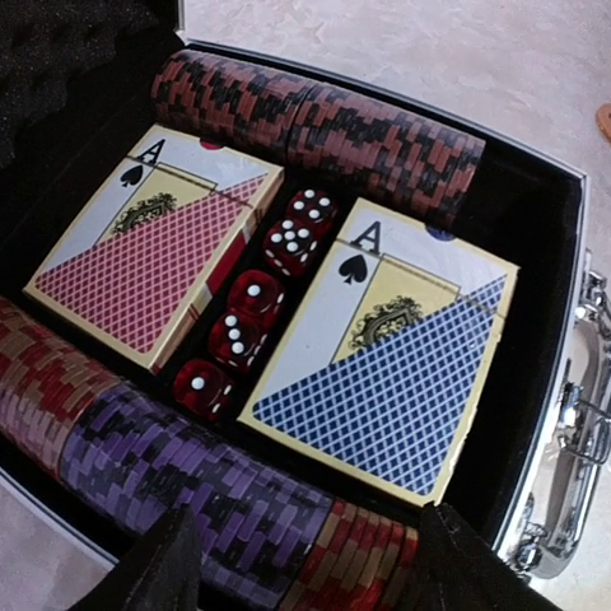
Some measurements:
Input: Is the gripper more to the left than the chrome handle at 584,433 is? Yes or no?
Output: Yes.
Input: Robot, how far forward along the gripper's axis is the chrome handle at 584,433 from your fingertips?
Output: The chrome handle at 584,433 is 3.8 cm ahead.
